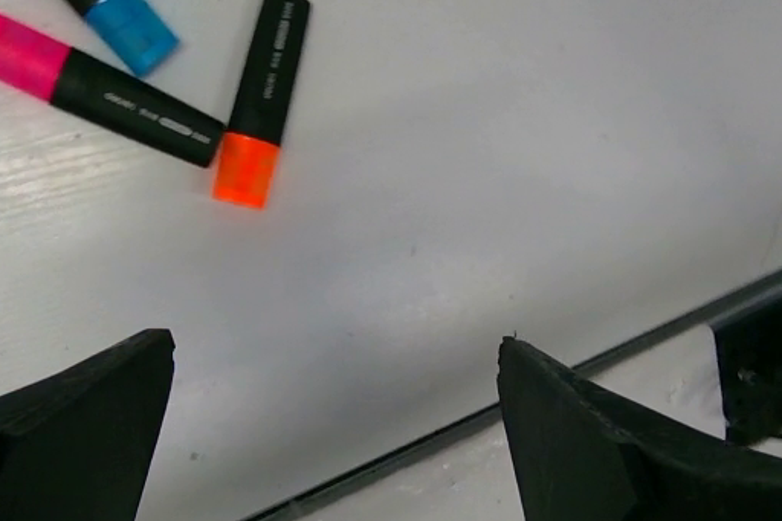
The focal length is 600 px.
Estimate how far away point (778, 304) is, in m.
0.43
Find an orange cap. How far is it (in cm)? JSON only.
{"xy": [245, 171], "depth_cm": 28.4}
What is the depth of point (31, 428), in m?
0.09
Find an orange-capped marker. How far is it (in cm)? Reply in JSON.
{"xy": [255, 130], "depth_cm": 28.3}
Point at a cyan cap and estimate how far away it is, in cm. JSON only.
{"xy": [122, 19], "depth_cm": 25.7}
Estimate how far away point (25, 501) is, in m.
0.09
